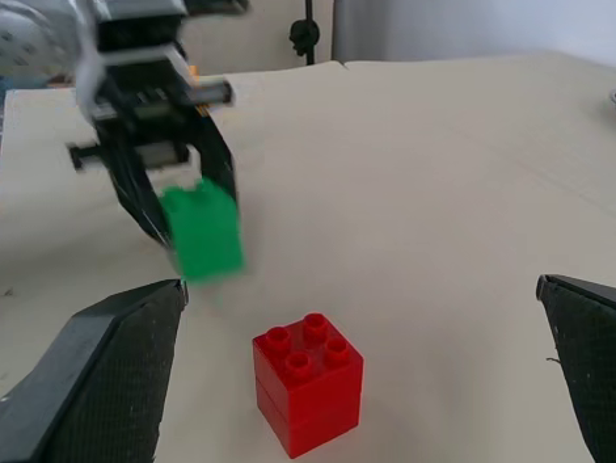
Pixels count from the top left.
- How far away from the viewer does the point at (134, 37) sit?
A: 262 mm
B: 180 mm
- A: 262 mm
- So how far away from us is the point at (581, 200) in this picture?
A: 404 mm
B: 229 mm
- A: 404 mm
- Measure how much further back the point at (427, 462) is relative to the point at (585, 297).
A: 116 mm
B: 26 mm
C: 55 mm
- A: 116 mm
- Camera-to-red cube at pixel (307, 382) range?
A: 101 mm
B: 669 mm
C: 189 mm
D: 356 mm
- C: 189 mm
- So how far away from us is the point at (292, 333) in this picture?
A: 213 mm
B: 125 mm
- A: 213 mm
